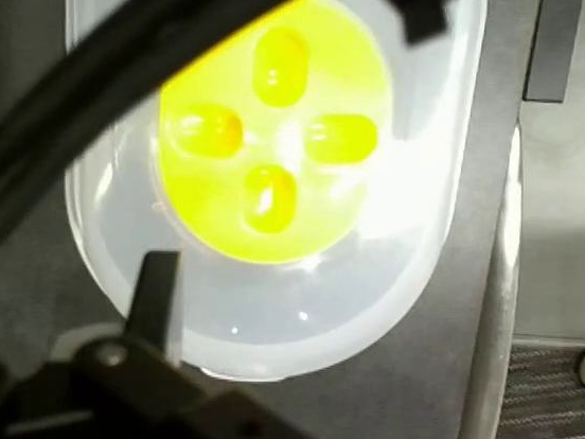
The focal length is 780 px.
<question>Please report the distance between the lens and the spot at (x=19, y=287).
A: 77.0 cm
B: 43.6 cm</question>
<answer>B: 43.6 cm</answer>
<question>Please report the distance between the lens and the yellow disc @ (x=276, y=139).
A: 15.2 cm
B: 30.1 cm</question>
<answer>B: 30.1 cm</answer>
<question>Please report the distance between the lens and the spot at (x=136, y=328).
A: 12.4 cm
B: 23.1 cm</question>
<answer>A: 12.4 cm</answer>
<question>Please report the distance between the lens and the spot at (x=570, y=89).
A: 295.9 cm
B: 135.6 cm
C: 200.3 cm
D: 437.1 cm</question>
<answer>B: 135.6 cm</answer>
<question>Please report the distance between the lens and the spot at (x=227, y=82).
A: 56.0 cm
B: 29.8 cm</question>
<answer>B: 29.8 cm</answer>
